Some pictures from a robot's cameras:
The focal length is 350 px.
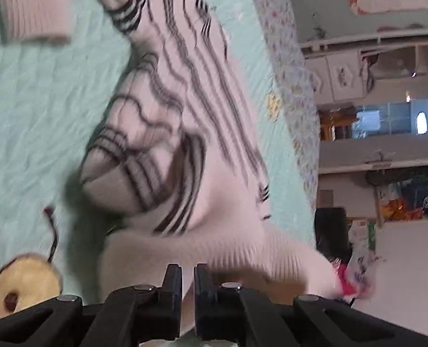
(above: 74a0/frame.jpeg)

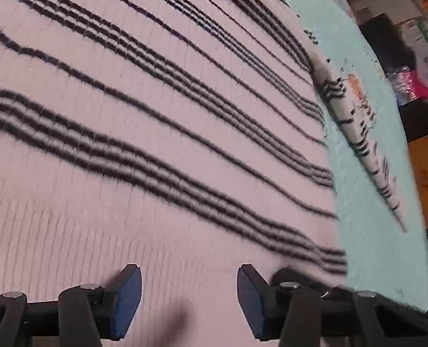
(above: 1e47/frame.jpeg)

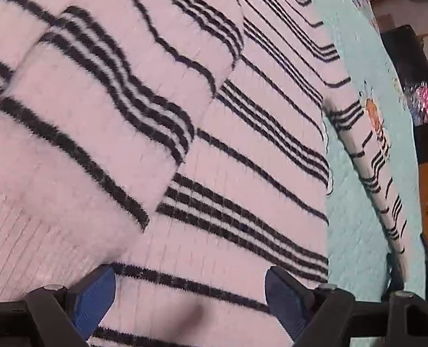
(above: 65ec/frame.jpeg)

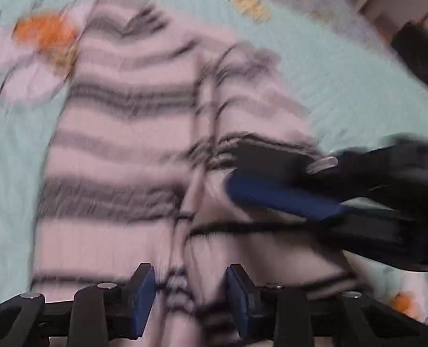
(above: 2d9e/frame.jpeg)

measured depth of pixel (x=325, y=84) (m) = 0.46
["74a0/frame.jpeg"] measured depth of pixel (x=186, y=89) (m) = 0.38
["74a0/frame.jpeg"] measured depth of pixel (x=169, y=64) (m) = 0.35
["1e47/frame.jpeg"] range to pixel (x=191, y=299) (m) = 0.18
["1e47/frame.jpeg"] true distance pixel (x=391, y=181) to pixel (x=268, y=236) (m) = 0.40
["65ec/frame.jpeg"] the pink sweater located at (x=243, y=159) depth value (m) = 0.21
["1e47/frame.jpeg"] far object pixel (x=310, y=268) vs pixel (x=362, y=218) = pixel (x=362, y=218)
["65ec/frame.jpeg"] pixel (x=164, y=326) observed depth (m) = 0.14
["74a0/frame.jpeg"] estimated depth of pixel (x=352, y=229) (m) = 2.29
